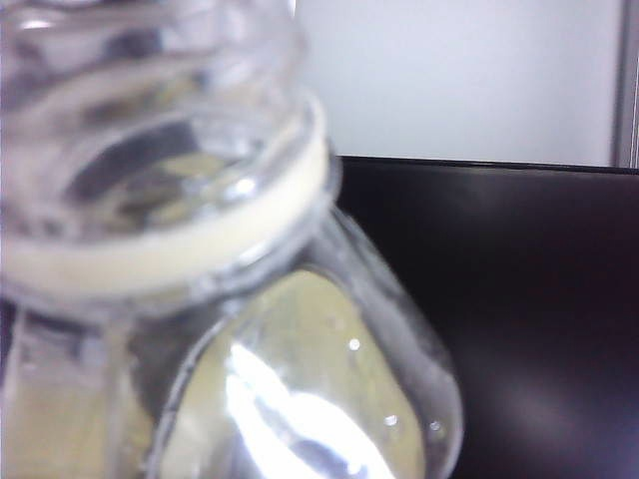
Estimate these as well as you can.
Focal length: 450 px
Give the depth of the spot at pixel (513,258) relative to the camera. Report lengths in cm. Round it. The camera is 21 centimeters from the spot at pixel (513,258).
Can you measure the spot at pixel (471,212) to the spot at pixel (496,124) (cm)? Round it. They're about 13 centimeters apart.
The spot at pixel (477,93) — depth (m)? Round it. It's 0.32 meters away.
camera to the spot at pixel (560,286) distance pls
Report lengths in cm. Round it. About 21 centimeters.
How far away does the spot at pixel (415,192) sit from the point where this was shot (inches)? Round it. Looks like 9 inches.
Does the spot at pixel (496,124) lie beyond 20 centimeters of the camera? yes
